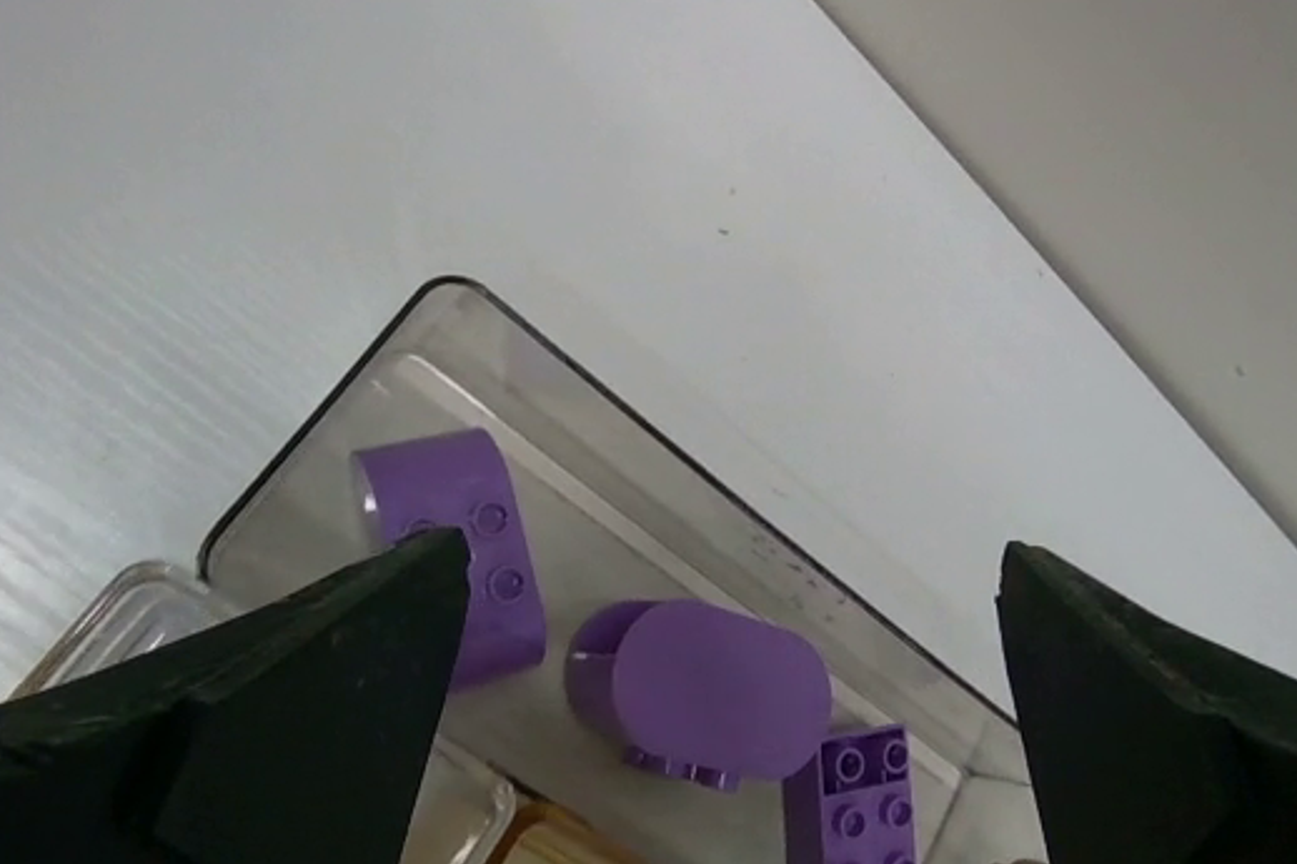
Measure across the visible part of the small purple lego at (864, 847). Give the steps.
Physical size: about 3.7 cm
Edges: (786, 854), (914, 843)
Apparent size = sqrt((914 - 786)^2 + (854 - 843)^2) = 128 px
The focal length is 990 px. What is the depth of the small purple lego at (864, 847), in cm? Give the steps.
Distance = focal length * physical size / apparent size = 990 * 3.7 / 128 = 28.6 cm
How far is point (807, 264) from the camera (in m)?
0.316
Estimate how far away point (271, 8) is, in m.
0.245
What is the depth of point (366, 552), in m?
0.240
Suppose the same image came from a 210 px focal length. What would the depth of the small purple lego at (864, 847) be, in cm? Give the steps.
Distance = focal length * physical size / apparent size = 210 * 3.7 / 128 = 6.1 cm
